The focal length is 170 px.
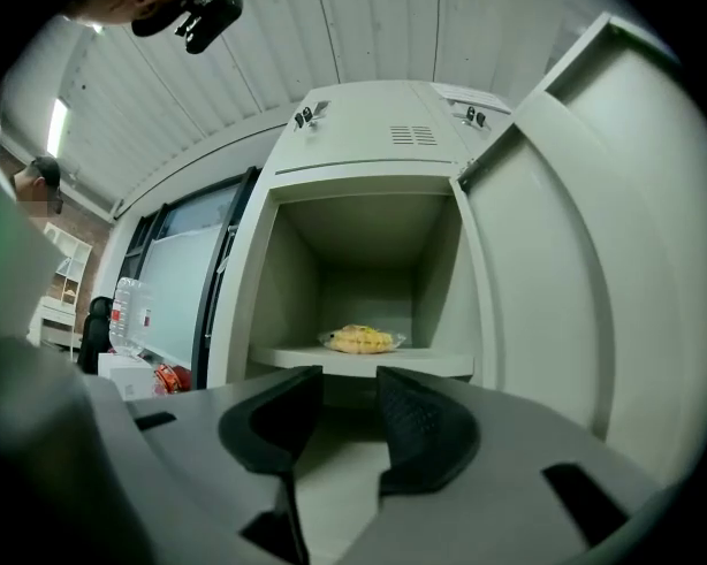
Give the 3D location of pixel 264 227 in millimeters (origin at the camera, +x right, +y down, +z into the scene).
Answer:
(-116, -72, 205)

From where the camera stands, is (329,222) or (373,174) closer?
(373,174)

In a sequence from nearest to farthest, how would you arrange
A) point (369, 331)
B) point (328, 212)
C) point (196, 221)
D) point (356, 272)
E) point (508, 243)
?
point (508, 243) < point (369, 331) < point (328, 212) < point (356, 272) < point (196, 221)

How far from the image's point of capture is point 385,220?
30.4 centimetres

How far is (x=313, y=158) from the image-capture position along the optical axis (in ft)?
0.713

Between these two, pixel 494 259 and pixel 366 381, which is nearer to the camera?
pixel 494 259

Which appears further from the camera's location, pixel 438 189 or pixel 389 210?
pixel 389 210

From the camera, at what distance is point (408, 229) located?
13.05 inches

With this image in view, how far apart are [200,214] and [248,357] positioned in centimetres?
204.9

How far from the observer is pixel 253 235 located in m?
0.190

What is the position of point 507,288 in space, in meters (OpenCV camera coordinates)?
(0.135, 0.005, 0.125)

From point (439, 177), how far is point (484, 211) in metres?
0.072

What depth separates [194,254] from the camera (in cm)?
121.6

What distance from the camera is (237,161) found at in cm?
126.3

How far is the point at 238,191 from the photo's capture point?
4.072 ft

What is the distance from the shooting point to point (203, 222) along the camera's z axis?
133.3 cm

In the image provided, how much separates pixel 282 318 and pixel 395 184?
28.6cm

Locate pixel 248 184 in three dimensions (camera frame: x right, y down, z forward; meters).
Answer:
(-0.942, -0.883, 1.292)

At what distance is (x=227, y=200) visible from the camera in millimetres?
1356

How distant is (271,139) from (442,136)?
5.082ft

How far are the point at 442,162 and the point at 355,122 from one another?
0.172 m

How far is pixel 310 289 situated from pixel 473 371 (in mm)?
393

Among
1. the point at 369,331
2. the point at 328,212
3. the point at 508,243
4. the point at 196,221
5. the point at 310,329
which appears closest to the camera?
the point at 508,243
